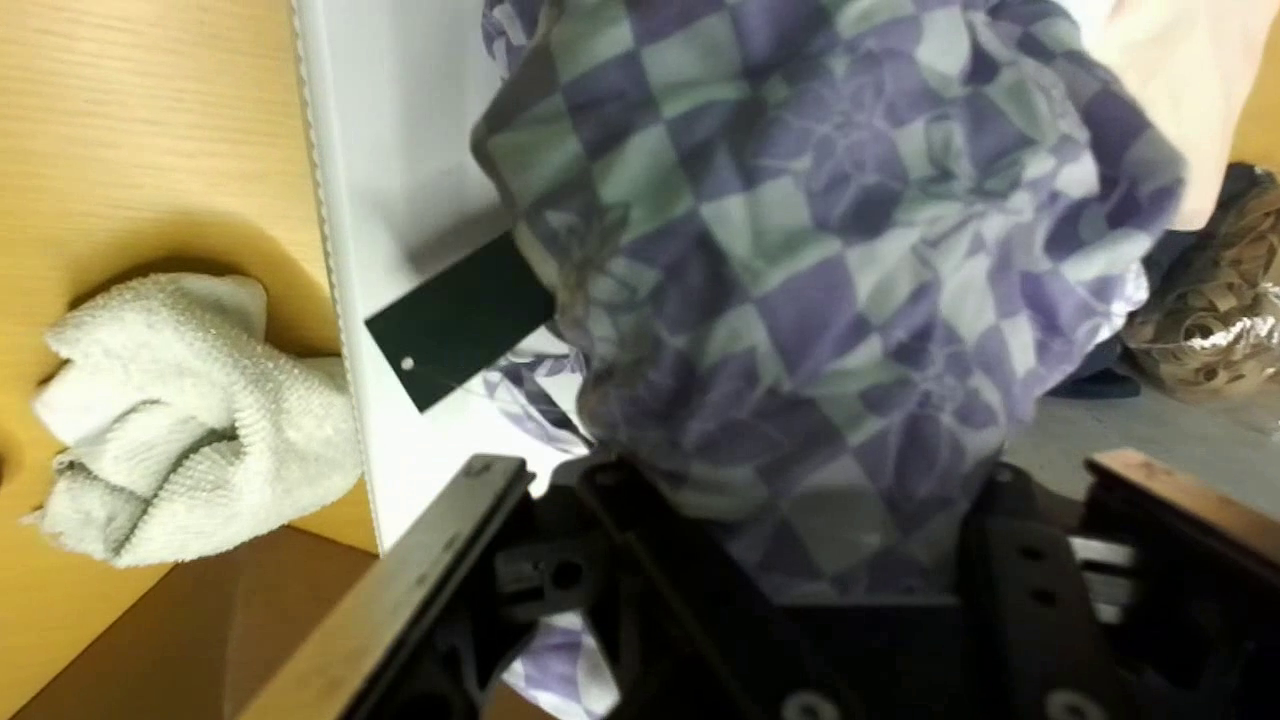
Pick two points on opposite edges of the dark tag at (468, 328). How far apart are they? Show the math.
Physical size ≈ 3.1 cm
Opposite edges: (434, 276), (491, 362)
Apparent size = √((491 - 434)² + (362 - 276)²) = 103 px
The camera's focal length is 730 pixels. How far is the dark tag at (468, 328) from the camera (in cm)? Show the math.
Distance from the camera = focal length × physical size / apparent size = 730 × 3.1 / 103 = 22.0 cm
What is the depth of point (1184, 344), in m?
0.570
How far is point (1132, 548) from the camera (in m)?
0.109
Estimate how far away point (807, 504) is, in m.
0.109
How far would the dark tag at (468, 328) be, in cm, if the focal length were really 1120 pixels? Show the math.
Distance from the camera = focal length × physical size / apparent size = 1120 × 3.1 / 103 = 33.7 cm
